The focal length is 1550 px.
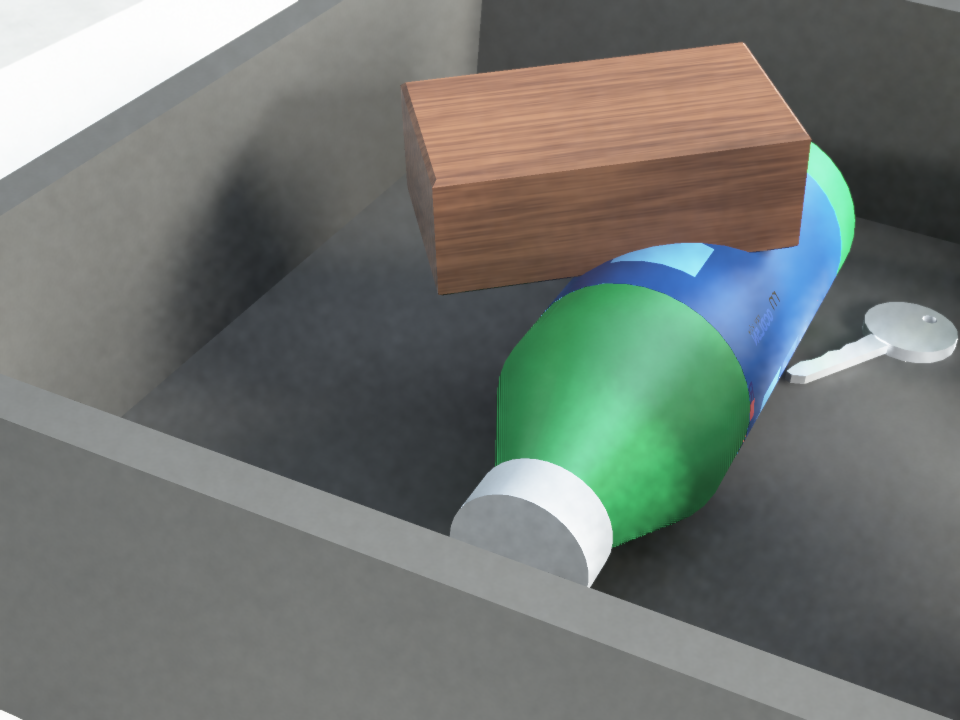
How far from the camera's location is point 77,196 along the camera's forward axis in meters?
0.336

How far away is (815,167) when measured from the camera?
0.406 meters

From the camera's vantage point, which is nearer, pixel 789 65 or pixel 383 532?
pixel 383 532

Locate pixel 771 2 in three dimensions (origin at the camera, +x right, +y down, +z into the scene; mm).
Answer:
(88, -108, 470)

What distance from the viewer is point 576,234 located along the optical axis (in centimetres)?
35.2

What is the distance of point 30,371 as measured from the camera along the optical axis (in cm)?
33.9

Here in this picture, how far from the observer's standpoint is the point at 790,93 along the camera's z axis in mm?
482

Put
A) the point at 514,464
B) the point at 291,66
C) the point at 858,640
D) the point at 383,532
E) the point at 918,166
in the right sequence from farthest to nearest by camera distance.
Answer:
the point at 918,166 → the point at 291,66 → the point at 858,640 → the point at 514,464 → the point at 383,532

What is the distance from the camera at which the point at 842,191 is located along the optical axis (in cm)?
41.2

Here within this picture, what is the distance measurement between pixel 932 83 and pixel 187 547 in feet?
0.977

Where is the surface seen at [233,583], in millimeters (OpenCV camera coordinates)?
(-40, 37, 254)

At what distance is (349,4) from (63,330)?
0.134 meters

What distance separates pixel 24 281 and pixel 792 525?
0.182 metres

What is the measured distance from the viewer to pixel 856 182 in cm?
48.7

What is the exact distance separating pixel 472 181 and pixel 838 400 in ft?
0.421

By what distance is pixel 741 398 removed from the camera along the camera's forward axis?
1.113 ft

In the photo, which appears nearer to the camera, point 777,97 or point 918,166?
point 777,97
